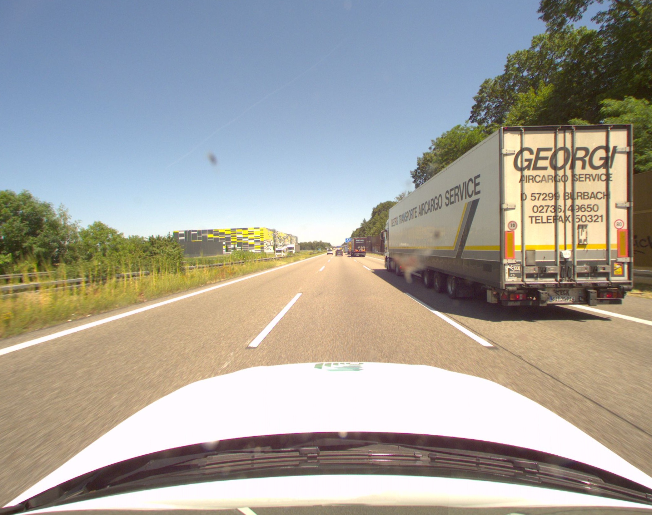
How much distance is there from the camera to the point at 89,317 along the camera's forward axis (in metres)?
7.54

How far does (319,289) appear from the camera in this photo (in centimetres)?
1154

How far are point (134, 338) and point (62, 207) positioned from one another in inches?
1836

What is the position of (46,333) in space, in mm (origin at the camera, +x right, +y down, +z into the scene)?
(-5375, 1447, 6078)

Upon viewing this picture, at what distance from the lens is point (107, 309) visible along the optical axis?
28.5 ft

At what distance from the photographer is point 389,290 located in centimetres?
1099

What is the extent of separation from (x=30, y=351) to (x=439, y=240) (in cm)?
983

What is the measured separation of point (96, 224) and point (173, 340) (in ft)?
158

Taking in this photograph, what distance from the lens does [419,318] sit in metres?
6.42

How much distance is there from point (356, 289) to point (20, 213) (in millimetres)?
38821

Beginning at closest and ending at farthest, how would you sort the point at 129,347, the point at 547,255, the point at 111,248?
the point at 547,255 < the point at 129,347 < the point at 111,248

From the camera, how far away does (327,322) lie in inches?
246

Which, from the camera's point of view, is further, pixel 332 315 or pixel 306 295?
pixel 306 295

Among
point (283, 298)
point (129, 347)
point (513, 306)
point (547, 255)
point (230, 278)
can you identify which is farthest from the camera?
point (230, 278)

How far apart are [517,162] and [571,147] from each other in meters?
0.81

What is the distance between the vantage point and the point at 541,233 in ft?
16.5

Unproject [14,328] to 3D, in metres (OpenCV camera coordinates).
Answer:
(-6.23, 1.40, 6.35)

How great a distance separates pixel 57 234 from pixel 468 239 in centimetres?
4487

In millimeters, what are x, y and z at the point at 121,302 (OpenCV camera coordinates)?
(-6061, 1304, 9250)

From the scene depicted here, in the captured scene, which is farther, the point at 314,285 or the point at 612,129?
the point at 314,285

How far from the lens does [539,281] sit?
5.06 metres

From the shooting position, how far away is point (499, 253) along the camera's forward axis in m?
6.11

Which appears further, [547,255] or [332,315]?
[332,315]
